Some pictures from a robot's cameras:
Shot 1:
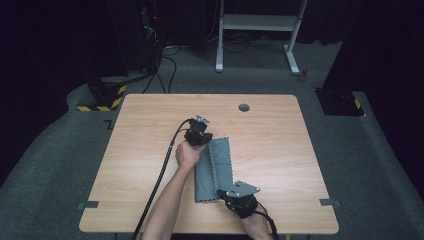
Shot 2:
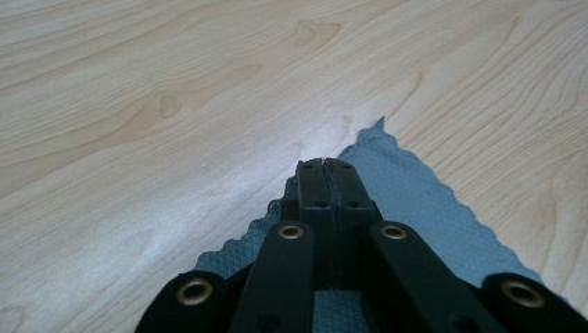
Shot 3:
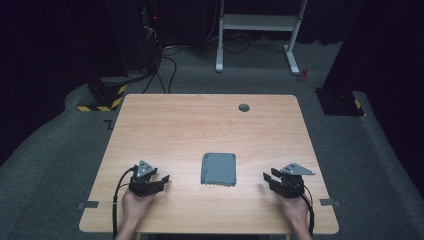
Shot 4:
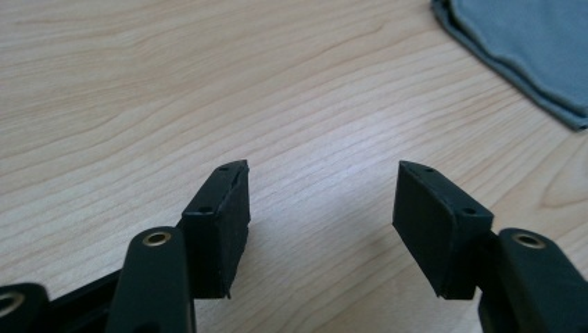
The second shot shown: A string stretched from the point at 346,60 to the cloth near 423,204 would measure 102 millimeters.
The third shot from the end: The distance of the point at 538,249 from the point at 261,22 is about 204 millimeters.
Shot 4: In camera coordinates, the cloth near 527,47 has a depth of 180 millimeters.
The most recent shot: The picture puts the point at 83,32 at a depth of 169 millimeters.
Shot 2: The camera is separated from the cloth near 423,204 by 146 millimeters.
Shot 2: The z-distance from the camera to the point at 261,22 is 199 millimeters.
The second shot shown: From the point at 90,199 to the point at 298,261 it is 119 millimeters.
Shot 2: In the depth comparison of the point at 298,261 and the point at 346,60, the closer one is the point at 298,261.
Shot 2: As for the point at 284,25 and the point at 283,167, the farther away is the point at 284,25.
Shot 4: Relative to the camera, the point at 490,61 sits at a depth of 170 millimeters.
